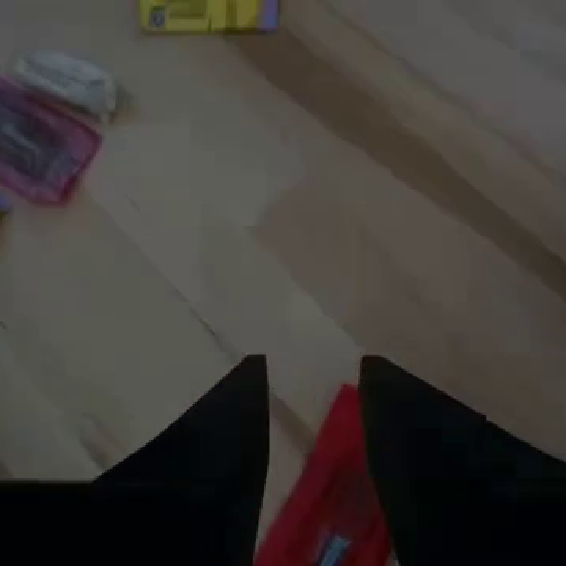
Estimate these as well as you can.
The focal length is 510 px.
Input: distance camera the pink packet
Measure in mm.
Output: 292
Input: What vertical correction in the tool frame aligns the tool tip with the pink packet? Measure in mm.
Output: 32 up
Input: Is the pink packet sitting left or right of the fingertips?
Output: left
